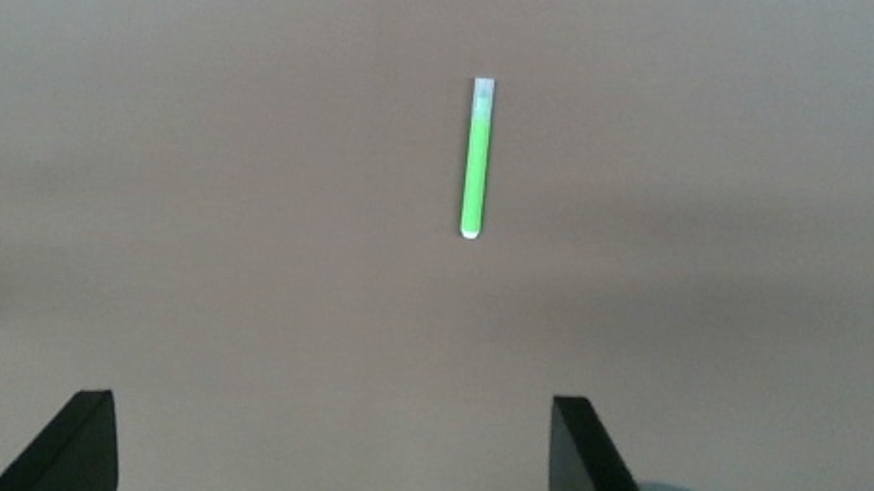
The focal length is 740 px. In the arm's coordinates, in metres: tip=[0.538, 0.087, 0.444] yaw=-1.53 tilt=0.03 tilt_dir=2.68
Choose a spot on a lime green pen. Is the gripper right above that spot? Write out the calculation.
Lime green pen: pixel (474, 155)
Going straight down, the gripper lands at: (380, 137)
Error right in the image ≈ 0.075 m
Error up in the image ≈ -0.014 m
Image right, in the arm's axes = (cos(yaw), sin(yaw)) = (cos(-1.53), sin(-1.53)) = (0.041, -0.999)
Image up, in the arm's axes = (-sin(yaw), cos(yaw)) = (0.999, 0.041)
Move = error right × image right + error up × image up = 0.075 × (0.041, -0.999) + (-0.014) × (0.999, 0.041) = (-0.011, -0.075) m
Goal = tip + move = (0.538, 0.087) + (-0.011, -0.075) = (0.527, 0.012) m
Distance to move = √((-0.011)² + (-0.075)²) = 0.076 m
Lined up (within 0.02 m)? 0.076 ≥ 0.02, so no
